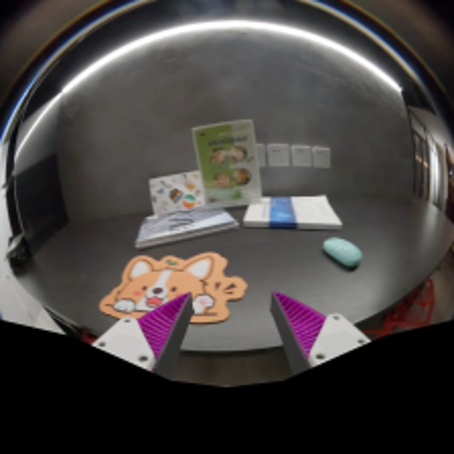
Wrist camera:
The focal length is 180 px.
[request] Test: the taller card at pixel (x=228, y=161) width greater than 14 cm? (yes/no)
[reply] Yes.
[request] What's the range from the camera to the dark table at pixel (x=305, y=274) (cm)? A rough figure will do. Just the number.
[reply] 31
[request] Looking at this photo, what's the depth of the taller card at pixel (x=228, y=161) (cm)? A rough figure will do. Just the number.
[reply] 59
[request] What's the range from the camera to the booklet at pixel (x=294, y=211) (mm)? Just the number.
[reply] 538
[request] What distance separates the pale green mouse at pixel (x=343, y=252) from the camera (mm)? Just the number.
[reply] 314
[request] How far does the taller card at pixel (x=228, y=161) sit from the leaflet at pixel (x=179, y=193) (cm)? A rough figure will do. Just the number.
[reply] 23
